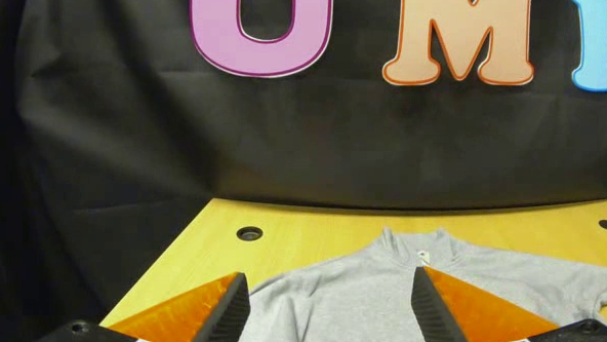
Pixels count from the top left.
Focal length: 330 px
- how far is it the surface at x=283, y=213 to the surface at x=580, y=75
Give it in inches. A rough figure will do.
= 30
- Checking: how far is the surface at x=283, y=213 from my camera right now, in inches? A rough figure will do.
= 28
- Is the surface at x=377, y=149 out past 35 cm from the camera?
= Yep
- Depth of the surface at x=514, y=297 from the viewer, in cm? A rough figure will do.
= 40
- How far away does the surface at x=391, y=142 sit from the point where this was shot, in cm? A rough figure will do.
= 62
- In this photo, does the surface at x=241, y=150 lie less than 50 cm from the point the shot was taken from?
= Nope
